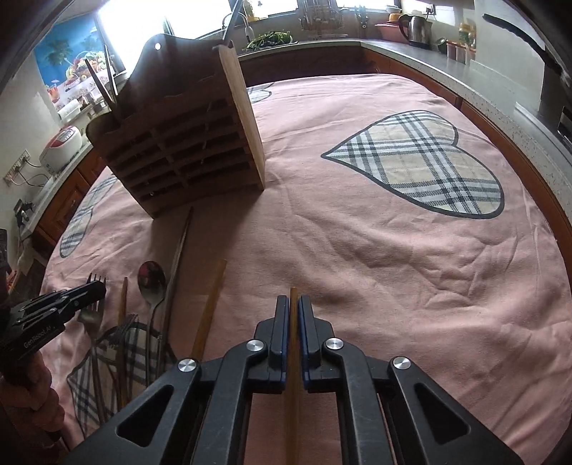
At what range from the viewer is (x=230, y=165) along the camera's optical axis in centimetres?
18.0

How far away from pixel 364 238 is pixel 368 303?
0.158 ft

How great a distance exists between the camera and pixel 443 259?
0.12 meters

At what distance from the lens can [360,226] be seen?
0.16 m

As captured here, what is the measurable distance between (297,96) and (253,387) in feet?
1.43

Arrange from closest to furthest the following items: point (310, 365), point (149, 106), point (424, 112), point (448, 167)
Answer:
point (310, 365)
point (149, 106)
point (448, 167)
point (424, 112)

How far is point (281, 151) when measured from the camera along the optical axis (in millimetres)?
238

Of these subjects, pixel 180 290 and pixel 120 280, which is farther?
pixel 120 280

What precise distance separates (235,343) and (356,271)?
90mm

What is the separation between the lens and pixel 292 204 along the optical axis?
0.607 ft

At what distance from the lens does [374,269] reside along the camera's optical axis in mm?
137

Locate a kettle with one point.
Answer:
(414,25)

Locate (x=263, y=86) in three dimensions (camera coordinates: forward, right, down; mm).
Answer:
(438, -67, -394)

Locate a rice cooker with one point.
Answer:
[62, 143]

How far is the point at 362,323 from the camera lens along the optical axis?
4.64 inches

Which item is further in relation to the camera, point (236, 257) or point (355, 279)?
point (236, 257)

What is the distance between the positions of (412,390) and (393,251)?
0.348 ft

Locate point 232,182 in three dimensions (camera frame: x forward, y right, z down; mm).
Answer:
(197, -55, -59)

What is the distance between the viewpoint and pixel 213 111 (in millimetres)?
136

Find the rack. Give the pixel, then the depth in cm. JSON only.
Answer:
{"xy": [178, 132], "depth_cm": 14.5}

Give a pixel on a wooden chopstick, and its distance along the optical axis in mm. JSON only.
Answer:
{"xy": [294, 376], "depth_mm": 108}
